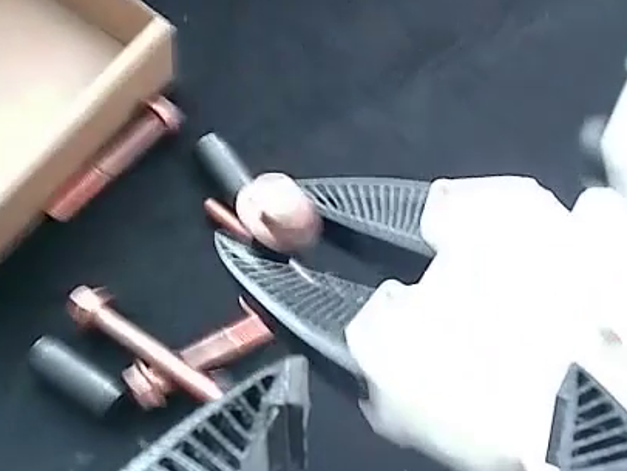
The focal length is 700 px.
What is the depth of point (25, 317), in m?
0.295
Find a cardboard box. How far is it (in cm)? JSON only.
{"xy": [20, 57], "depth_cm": 32.3}
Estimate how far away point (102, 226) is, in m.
0.318
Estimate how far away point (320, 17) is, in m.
0.390
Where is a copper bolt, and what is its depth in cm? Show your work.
Position in the image: (161, 118)
Opposite edges: (58, 219), (174, 105)
Apparent size = √((174 − 58)² + (219 − 105)²) = 163 px
Physical size ≈ 7.4 cm
Distance from the camera = focal length × physical size ÷ apparent size = 700 × 7.4 ÷ 163 = 31.8 cm
